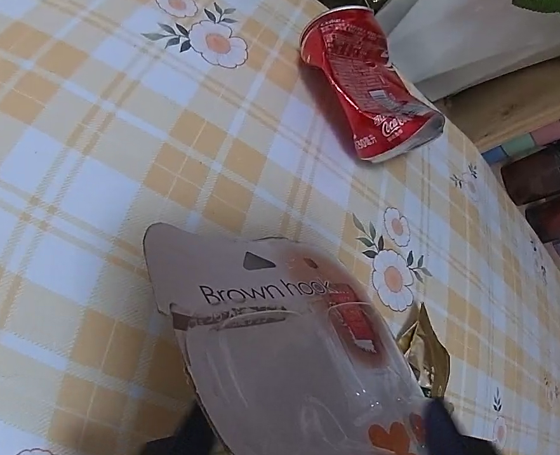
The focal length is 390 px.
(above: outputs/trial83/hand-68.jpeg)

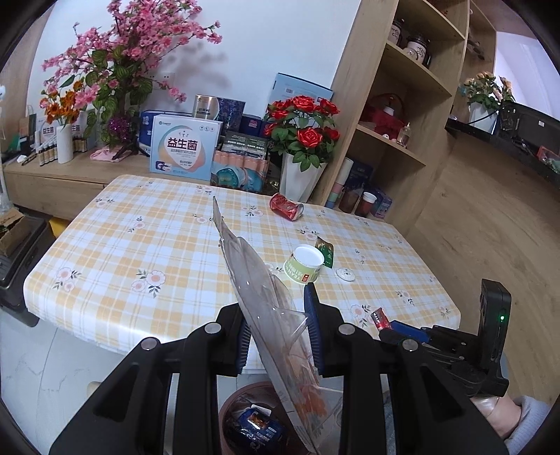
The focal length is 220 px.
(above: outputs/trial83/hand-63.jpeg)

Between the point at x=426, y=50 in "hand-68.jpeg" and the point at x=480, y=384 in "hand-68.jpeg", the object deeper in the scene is the point at x=426, y=50 in "hand-68.jpeg".
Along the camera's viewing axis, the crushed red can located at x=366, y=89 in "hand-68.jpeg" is 0.21 metres out.
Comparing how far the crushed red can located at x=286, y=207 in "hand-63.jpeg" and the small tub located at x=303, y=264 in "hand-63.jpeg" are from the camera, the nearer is the small tub.
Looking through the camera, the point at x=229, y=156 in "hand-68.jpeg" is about 0.19 metres away.
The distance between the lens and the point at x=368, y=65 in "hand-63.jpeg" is 0.55 metres.
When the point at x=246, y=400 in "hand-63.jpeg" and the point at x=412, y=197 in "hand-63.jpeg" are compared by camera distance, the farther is the point at x=412, y=197 in "hand-63.jpeg".
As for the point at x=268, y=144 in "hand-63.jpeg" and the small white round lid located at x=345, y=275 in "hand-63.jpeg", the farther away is the point at x=268, y=144 in "hand-63.jpeg".
